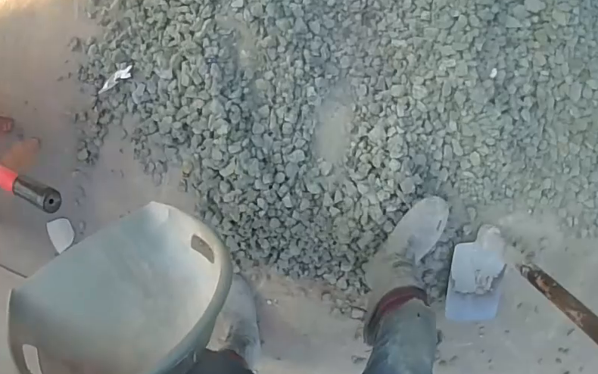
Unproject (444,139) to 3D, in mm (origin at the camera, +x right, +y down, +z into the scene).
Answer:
(350, -114, 1076)

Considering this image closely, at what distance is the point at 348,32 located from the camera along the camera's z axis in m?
1.036

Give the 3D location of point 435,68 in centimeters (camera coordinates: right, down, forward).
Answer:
(30.6, -26.4, 98.8)

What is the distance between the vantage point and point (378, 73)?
3.496ft

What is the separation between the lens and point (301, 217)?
113.7 cm

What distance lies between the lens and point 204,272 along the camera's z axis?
832 mm

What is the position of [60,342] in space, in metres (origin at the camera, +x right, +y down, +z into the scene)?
(-0.434, 0.284, 0.736)

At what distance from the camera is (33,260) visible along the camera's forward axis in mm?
1343

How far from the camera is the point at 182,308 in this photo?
0.806m

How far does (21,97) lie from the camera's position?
1273 mm

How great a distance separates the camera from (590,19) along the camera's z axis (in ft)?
2.971

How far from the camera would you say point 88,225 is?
1.321 metres

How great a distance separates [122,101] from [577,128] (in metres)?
1.207
